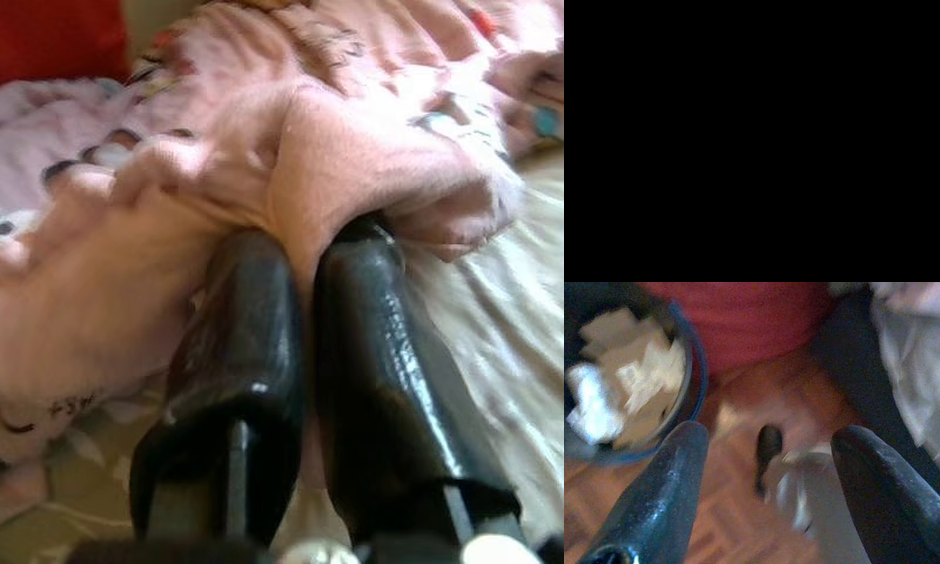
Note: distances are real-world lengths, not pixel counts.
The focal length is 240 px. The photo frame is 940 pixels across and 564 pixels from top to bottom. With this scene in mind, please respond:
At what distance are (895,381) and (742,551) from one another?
0.550 m

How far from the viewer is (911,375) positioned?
0.403 m

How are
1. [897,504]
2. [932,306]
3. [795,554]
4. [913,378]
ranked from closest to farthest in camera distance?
[897,504] → [932,306] → [913,378] → [795,554]

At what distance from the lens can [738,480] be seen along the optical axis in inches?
25.01

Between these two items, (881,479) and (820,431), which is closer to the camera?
(881,479)

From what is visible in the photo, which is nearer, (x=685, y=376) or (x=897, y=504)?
(x=897, y=504)

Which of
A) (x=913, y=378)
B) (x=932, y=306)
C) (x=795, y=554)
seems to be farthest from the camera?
(x=795, y=554)

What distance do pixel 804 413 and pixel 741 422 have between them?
176 millimetres

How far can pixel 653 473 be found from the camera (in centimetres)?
6.3

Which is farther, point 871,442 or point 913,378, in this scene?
point 913,378

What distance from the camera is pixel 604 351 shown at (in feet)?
1.546

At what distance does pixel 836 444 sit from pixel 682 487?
0.066 m

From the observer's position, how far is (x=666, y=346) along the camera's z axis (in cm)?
46.1

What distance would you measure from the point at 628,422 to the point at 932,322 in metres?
0.530

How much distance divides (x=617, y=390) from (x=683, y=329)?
22.7 cm

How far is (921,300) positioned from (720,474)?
53.9 centimetres

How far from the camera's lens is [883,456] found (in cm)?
7.2

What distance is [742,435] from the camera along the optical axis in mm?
641

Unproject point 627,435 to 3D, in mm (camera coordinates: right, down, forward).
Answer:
(-227, 25, 431)

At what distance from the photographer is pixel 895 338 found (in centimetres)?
39.4

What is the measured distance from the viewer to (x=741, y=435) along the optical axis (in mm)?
641

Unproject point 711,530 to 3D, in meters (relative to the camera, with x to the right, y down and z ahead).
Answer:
(-0.106, 0.288, 0.625)

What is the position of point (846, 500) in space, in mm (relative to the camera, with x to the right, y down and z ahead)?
(37, 30, 90)
